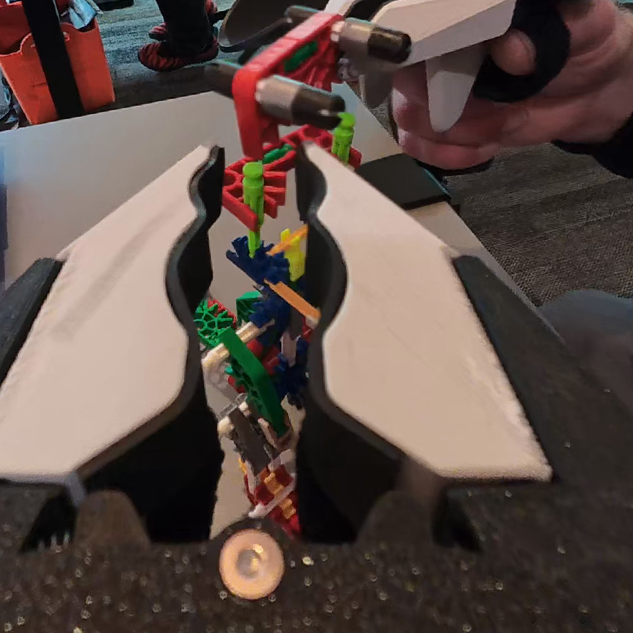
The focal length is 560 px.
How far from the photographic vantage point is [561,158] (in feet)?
5.372

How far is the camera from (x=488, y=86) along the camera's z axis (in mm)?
210

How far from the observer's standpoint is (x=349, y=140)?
17.4 cm

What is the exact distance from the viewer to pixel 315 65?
0.147 m

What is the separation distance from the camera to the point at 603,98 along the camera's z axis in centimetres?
27.7

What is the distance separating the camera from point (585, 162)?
163.3 cm
